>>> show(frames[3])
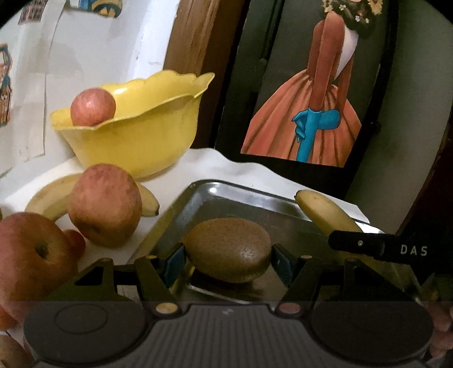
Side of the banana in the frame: left.
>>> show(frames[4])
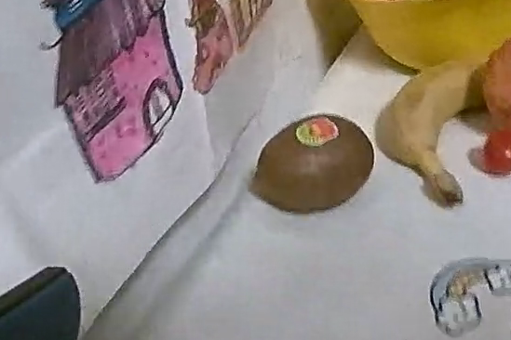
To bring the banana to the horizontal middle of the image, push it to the left.
